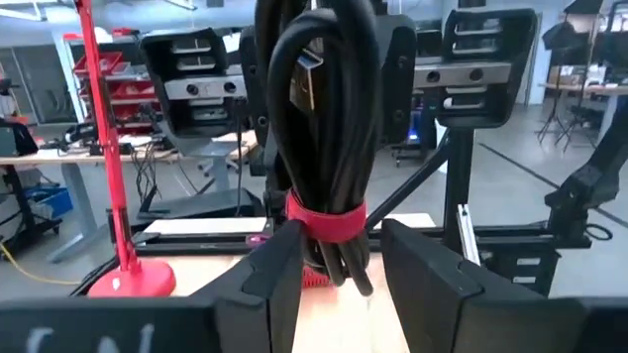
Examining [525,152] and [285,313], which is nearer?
[285,313]

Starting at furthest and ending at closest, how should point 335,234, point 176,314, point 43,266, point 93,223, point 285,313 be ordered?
point 93,223
point 43,266
point 335,234
point 285,313
point 176,314

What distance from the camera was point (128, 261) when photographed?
1.942ft

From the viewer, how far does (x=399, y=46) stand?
0.448 ft

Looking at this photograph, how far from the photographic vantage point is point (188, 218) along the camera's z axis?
4.357ft

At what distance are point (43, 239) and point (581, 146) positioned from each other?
246.80 inches

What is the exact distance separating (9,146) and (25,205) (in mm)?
671

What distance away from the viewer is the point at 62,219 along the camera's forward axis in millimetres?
2913

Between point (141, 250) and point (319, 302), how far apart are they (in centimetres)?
44.6

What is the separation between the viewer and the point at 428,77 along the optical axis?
0.521ft

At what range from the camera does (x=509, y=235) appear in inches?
27.25

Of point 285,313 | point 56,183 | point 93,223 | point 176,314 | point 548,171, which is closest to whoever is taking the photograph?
point 176,314

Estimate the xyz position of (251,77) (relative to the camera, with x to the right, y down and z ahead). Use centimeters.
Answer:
(-2.9, -4.5, 14.8)

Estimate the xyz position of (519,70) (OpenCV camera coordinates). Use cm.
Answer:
(9.9, -5.1, 15.3)

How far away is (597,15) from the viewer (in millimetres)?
3949

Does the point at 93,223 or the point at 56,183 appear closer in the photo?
the point at 93,223

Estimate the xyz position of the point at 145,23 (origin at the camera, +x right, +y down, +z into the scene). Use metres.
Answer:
(-2.516, -2.280, 4.768)

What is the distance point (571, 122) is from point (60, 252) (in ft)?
19.811

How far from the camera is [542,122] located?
486.9 centimetres

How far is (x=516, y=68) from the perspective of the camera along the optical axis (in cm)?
15.2

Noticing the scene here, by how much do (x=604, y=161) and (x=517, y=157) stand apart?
3.987 metres

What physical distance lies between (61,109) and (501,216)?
237.66 inches

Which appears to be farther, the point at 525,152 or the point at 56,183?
the point at 525,152
